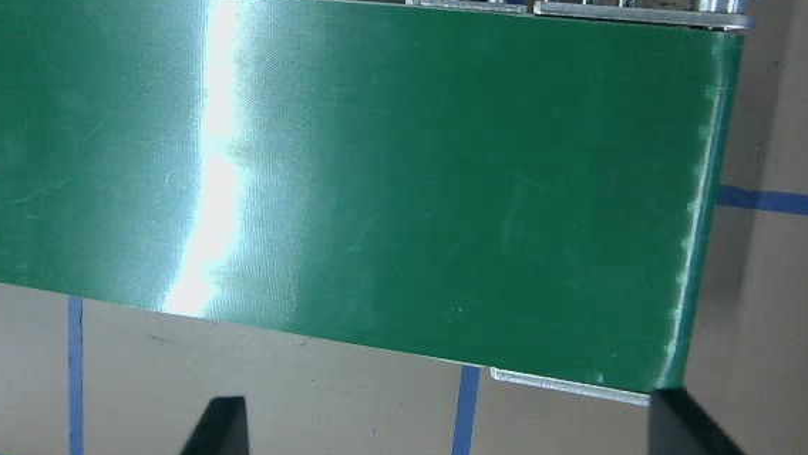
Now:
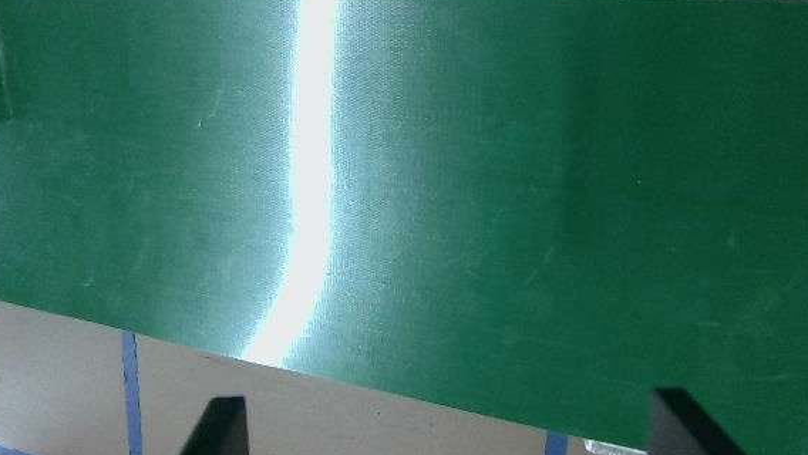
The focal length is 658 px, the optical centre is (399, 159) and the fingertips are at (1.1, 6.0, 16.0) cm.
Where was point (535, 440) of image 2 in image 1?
[449, 393]
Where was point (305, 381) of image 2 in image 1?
[246, 352]
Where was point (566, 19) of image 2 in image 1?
[477, 32]
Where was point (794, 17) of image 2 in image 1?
[641, 37]
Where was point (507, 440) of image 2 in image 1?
[424, 395]
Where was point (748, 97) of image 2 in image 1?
[610, 95]
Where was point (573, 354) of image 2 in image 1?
[478, 299]
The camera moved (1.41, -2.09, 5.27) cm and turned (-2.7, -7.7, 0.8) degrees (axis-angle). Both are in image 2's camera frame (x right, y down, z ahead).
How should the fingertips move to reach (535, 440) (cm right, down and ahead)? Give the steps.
In image 1: (449, 393)
Lens distortion: small
Without the rotation = (449, 393) rotated by (2.7, 7.7, -0.8) degrees = (541, 361)
Disparity in y = 361 - 440 = -79 px
Pixels from centre = 361 - 159 = 202 px
Depth = (focal length * move down - pixels from centre * move ahead) / disparity = (658 * (-2.09) - 202 * 5.27) / (-79) = (-1375.22 - 1064.54) / (-79) = -2439.76 / (-79) = 30.9 cm
Right of the camera = (x - centre x) * depth / focal length = (535 - 399) * 30.9 / 658 = 6.4 cm
Down from the camera = (y - centre y) * depth / focal length = (440 - 159) * 30.9 / 658 = 13.2 cm
Offset = (right, down, depth) - fingertips = (6.4, 13.2, 30.9) - (1.1, 6.0, 16.0) = (5.3, 7.2, 14.9) cm
Would the fingertips close on that exact spot? no
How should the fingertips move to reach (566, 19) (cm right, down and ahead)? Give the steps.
In image 1: (477, 32)
Lens distortion: small
Without the rotation = (477, 32) rotated by (2.7, 7.7, -0.8) degrees = (568, -6)
Disparity in y = -6 - 19 = -25 px
Pixels from centre = -6 - 159 = -165 px
Depth = (focal length * move down - pixels from centre * move ahead) / disparity = (658 * (-2.09) - (-165) * 5.27) / (-25) = (-1375.22 - (-869.55)) / (-25) = -505.67 / (-25) = 20.2 cm
Right of the camera = (x - centre x) * depth / focal length = (566 - 399) * 20.2 / 658 = 5.1 cm
Down from the camera = (y - centre y) * depth / focal length = (19 - 159) * 20.2 / 658 = -4.3 cm
Offset = (right, down, depth) - fingertips = (5.1, -4.3, 20.2) - (1.1, 6.0, 16.0) = (4.0, -10.3, 4.2) cm
Would the fingertips close on that exact spot? no
